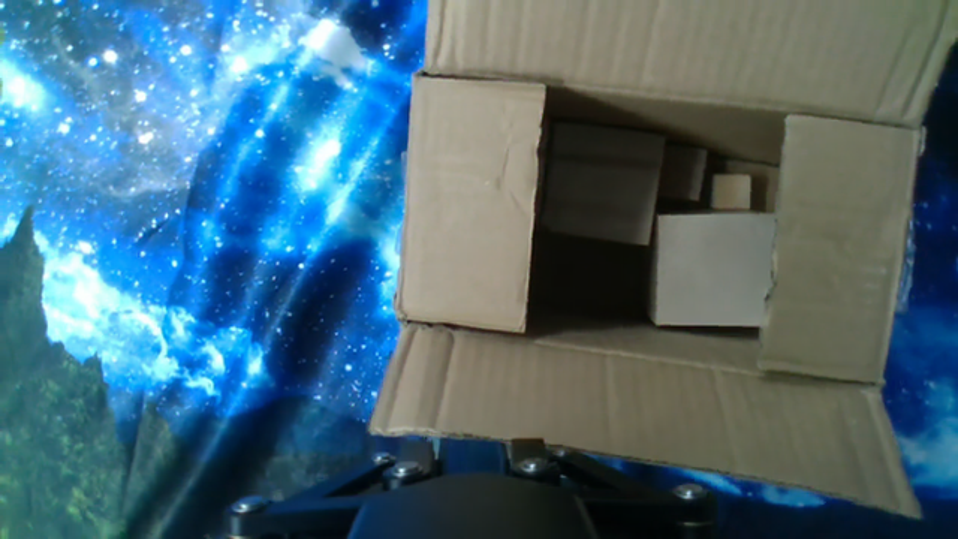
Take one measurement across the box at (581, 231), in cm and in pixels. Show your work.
True size: about 20.4 cm
Endpoints: (407, 218), (901, 256)
Apparent size = sqrt((901 - 407)^2 + (256 - 218)^2) = 495 px
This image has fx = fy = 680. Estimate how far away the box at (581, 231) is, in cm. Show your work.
Distance = focal length * true size / apparent size = 680 * 20.4 / 495 = 28.0 cm
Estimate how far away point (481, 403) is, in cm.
27.7
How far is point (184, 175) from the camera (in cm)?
43.7
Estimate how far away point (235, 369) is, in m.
0.444
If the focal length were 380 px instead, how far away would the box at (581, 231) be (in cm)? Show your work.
Distance = focal length * true size / apparent size = 380 * 20.4 / 495 = 15.7 cm
